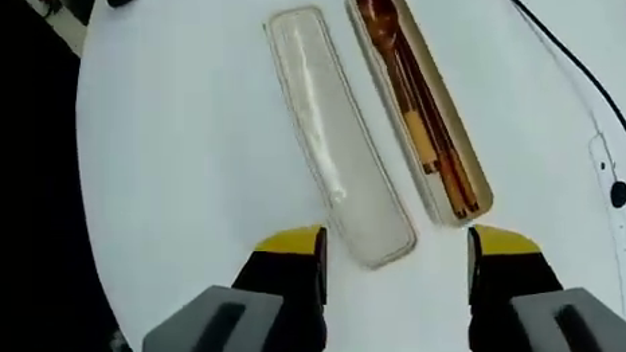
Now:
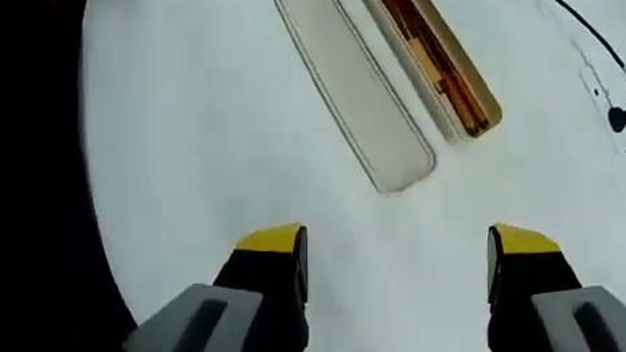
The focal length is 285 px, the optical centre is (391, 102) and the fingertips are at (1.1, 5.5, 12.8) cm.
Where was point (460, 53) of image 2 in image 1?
[460, 130]
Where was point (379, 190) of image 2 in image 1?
[356, 263]
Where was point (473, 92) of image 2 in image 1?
[468, 173]
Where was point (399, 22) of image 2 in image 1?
[399, 90]
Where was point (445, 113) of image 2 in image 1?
[431, 197]
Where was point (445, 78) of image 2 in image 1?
[440, 158]
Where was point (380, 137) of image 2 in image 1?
[363, 212]
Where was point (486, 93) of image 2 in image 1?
[481, 177]
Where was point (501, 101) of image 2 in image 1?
[494, 188]
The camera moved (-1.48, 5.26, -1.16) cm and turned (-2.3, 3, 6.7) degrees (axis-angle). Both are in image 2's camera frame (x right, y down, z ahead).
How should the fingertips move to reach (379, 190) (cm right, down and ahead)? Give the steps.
In image 1: (356, 263)
Lens distortion: too large to triangulate
Depth ~ 20.7 cm
Right of the camera ~ -0.9 cm
Down from the camera ~ 6.6 cm
Offset = (right, down, depth) - fingertips = (-0.9, 6.6, 20.7) - (1.1, 5.5, 12.8) = (-2.0, 1.1, 7.9) cm
Between the fingers? no
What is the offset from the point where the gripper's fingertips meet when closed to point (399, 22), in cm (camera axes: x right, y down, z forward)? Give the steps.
In image 1: (399, 90)
Lens distortion: small
With the camera's turn undone = (399, 90) rotated by (2.3, -3, -6.7) degrees = (382, 79)
Disparity in y = 79 - 22 = 57 px
Pixels from centre = 79 - 102 = -23 px
Depth = (focal length * move down - pixels from centre * move ahead) / disparity = (285 * 5.26 - (-23) * (-1.16)) / 57 = (1499.1 - 26.68) / 57 = 1472.42 / 57 = 25.8 cm
Right of the camera ~ 0.8 cm
Down from the camera ~ -7.5 cm
Offset = (right, down, depth) - fingertips = (0.8, -7.5, 25.8) - (1.1, 5.5, 12.8) = (-0.3, -13.0, 13.0) cm
Between the fingers? no
